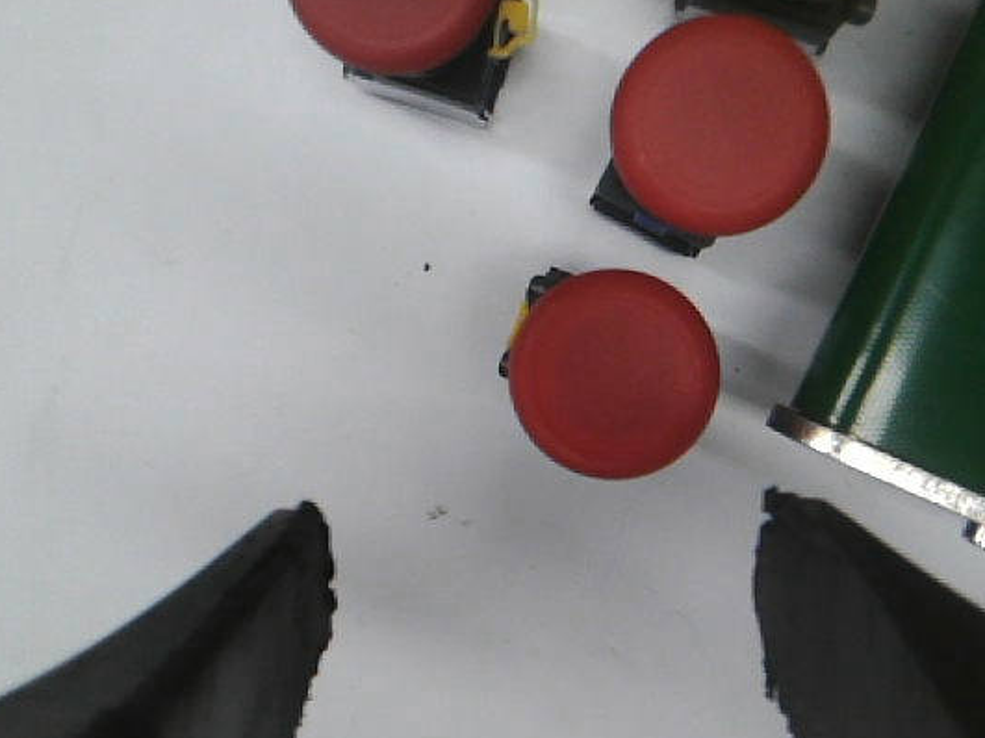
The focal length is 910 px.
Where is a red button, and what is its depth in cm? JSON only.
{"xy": [616, 368], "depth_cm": 16.2}
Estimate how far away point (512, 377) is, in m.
0.165
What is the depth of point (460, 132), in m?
0.233
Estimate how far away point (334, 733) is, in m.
0.246
